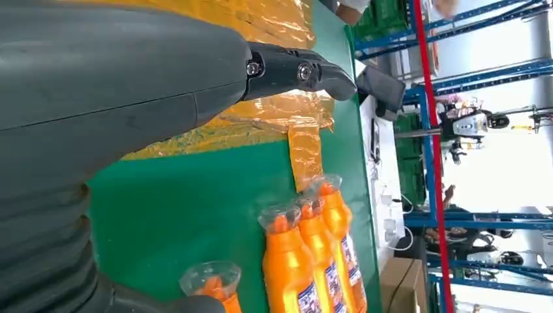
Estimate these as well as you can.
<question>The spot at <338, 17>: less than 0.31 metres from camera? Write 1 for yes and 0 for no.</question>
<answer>0</answer>
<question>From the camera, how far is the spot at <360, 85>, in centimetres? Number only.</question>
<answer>86.3</answer>
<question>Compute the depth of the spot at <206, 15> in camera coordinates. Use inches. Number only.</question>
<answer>13.6</answer>
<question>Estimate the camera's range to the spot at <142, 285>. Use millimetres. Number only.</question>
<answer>253</answer>
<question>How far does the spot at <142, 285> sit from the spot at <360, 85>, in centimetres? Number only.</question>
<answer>79.2</answer>
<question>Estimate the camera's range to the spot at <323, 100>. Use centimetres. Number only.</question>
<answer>59.3</answer>
